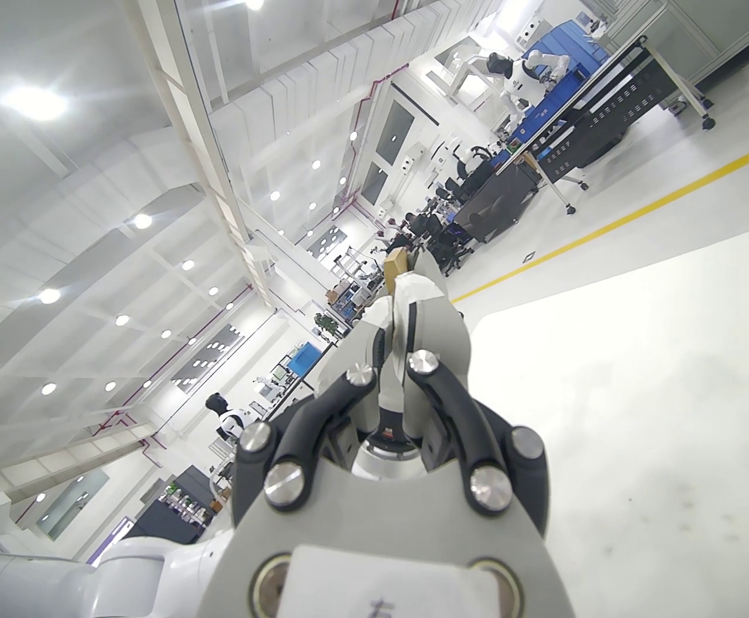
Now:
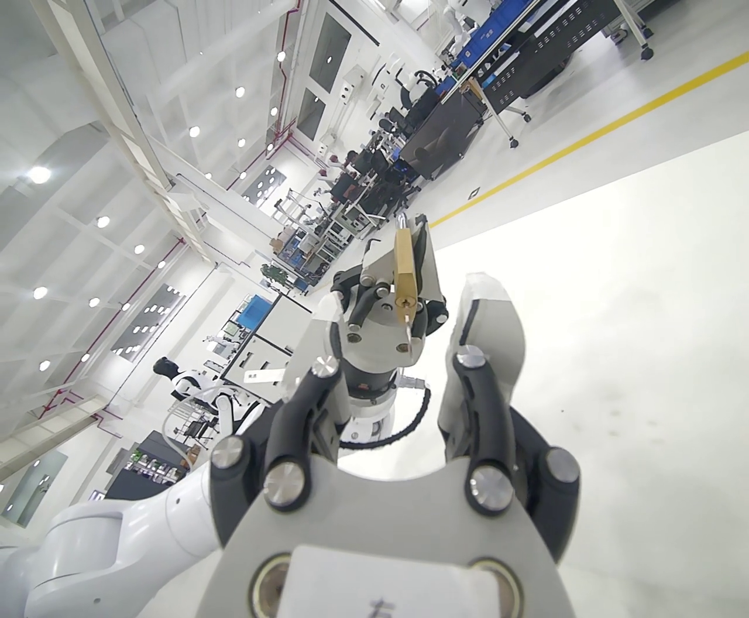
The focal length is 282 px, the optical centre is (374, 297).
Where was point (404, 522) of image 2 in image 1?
on the gripper
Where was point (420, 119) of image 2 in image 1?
[475, 188]
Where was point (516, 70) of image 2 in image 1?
[571, 143]
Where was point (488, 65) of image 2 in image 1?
[543, 140]
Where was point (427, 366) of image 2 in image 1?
hidden
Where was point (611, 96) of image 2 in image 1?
[675, 165]
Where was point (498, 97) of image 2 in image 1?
[554, 168]
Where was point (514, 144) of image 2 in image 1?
[570, 211]
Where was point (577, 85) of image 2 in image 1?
[636, 155]
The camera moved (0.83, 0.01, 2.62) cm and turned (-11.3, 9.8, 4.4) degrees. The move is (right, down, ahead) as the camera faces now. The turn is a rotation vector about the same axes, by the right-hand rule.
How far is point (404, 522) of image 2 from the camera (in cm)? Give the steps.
Match in image 1: it moves with the camera, so can't triangulate
Estimated depth ≈ 5.3 cm
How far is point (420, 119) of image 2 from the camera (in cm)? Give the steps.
Match in image 1: (475, 188)
Lens distortion: small
Without the rotation = (475, 188) rotated by (11.3, -9.8, -4.4) degrees = (419, 118)
Shift in x = 419 - 420 = -1 px, too small to triangulate
Estimated depth ≈ 362.5 cm
